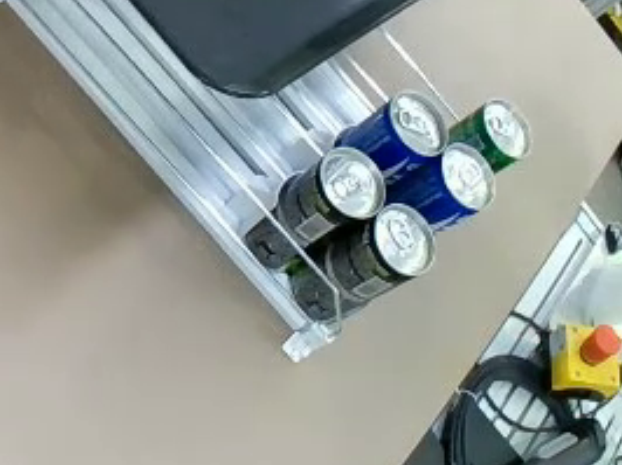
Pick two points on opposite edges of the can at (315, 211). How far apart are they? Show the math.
Actual span ≈ 4.5 cm
Opposite edges: (293, 179), (330, 233)
Span in pixels = √((330 - 293)² + (233 - 179)²) = 65 px
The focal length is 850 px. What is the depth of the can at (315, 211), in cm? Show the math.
Depth = focal length · actual span / span in pixels = 850 · 4.5 / 65 = 58.8 cm
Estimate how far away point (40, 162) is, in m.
0.592
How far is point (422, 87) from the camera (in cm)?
81.1
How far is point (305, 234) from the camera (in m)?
0.577
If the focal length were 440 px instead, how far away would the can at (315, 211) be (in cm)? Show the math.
Depth = focal length · actual span / span in pixels = 440 · 4.5 / 65 = 30.5 cm
